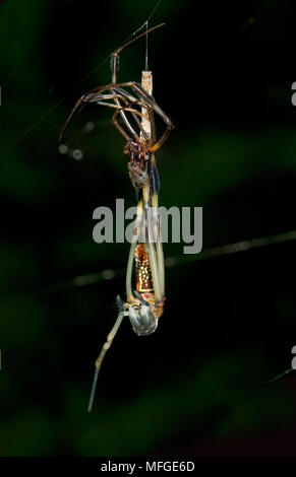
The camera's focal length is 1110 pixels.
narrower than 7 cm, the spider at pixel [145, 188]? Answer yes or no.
Yes
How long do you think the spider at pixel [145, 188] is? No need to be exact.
10 cm
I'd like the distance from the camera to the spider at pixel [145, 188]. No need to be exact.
30 cm
